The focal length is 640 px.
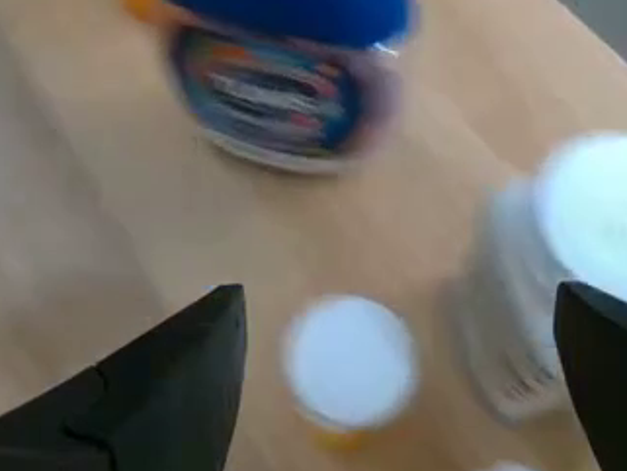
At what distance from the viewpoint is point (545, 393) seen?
0.15 m

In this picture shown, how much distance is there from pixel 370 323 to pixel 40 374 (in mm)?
148

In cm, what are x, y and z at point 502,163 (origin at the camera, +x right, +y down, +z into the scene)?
(6.7, -2.6, 21.8)

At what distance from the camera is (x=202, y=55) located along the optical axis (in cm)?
16.8

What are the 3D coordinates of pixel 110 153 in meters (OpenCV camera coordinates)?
(-0.068, -0.028, 0.217)

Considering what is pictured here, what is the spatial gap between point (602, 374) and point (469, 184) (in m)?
0.13

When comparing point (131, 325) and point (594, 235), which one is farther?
point (131, 325)

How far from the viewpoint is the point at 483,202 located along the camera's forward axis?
21.2 centimetres

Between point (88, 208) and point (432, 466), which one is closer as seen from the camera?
point (432, 466)

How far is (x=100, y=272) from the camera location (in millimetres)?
246

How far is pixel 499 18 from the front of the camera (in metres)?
0.24

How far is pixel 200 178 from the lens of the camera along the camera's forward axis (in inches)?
8.39

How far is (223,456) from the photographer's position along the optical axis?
95mm

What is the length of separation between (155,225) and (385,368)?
10.5 cm

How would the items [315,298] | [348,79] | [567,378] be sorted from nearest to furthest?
[567,378], [348,79], [315,298]

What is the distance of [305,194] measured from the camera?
0.21 m

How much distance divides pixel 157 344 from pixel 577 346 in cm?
6.2

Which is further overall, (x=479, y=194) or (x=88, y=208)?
(x=88, y=208)

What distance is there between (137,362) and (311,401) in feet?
0.19

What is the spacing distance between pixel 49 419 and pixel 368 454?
13.0 cm

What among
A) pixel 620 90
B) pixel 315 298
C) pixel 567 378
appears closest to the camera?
pixel 567 378

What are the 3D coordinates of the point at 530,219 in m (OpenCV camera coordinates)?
(0.044, -0.003, 0.125)

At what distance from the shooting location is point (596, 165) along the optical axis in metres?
0.12
